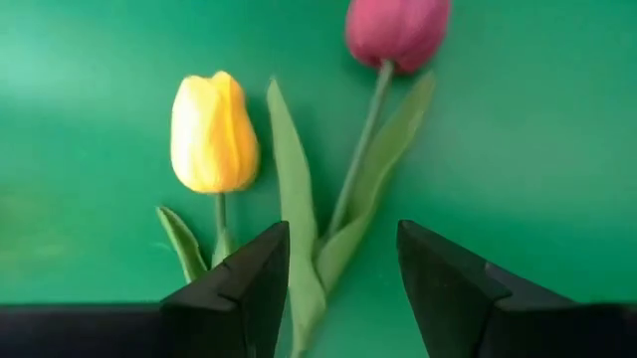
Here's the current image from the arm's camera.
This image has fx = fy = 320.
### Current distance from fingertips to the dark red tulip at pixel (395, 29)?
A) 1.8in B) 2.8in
B) 2.8in

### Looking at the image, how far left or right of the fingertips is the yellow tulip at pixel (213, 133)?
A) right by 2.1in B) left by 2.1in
B) left by 2.1in

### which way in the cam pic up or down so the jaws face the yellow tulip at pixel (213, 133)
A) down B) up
B) up

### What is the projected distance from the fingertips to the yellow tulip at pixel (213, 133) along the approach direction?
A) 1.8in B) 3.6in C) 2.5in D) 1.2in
D) 1.2in

